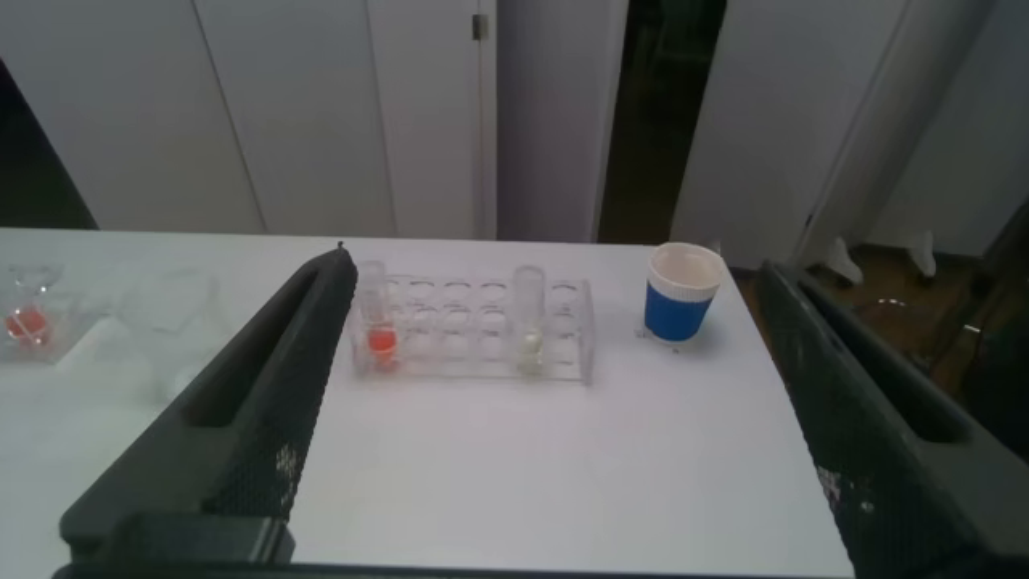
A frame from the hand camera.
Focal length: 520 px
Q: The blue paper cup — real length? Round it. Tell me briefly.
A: Judging from the image, the blue paper cup is about 10 cm long.
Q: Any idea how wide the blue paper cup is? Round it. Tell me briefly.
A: Side to side, the width of the blue paper cup is about 6 cm.
